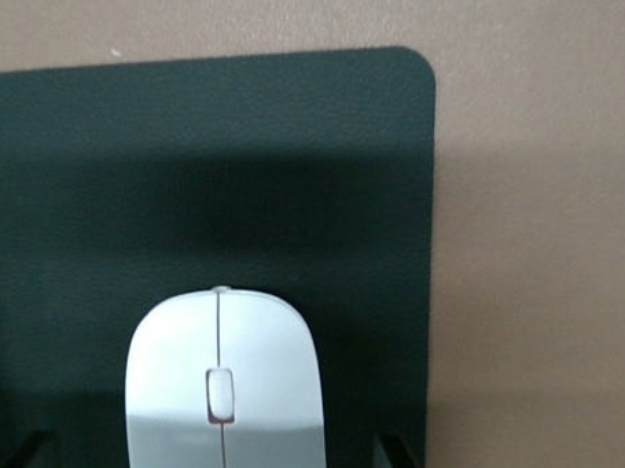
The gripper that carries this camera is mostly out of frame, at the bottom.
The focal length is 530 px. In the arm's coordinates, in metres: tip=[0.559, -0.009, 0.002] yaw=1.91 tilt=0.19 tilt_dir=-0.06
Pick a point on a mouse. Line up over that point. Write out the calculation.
Mouse: pixel (224, 438)
Where the gripper would land: (218, 445)
Error right in the image ≈ 0.003 m
Error up in the image ≈ 0.005 m
Image right, in the arm's axes = (cos(yaw), sin(yaw)) = (cos(1.91), sin(1.91)) = (-0.333, 0.943)
Image up, in the arm's axes = (-sin(yaw), cos(yaw)) = (-0.943, -0.333)
Move = error right × image right + error up × image up = 0.003 × (-0.333, 0.943) + 0.005 × (-0.943, -0.333) = (-0.006, 0.001) m
Goal = tip + move = (0.559, -0.009) + (-0.006, 0.001) = (0.553, -0.008) m
Length of the move = √((-0.006)² + 0.001²) = 0.006 m
Lined up to begin with (within 0.02 m)? 0.006 < 0.02, so yes
